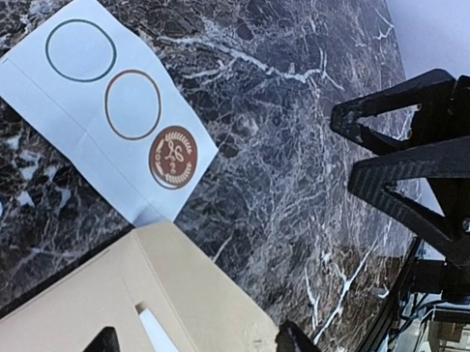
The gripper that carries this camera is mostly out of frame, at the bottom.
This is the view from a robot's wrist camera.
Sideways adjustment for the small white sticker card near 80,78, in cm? 5 to the left
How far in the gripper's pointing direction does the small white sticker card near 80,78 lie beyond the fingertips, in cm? 7
